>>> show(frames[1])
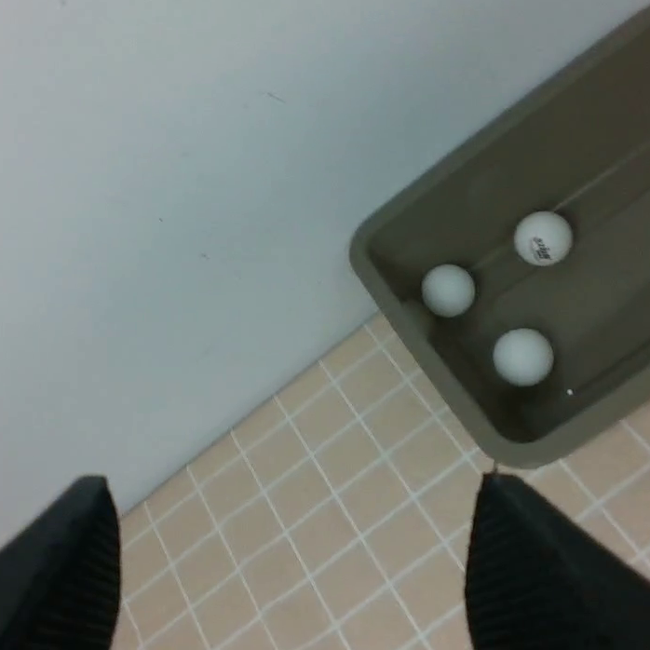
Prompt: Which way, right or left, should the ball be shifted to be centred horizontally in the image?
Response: Left.

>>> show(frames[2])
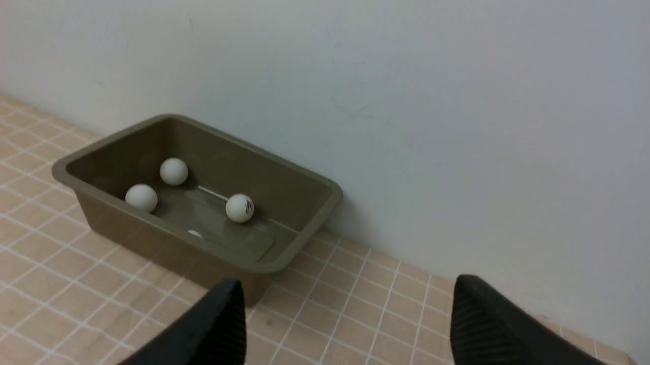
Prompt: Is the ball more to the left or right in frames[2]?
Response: Left.

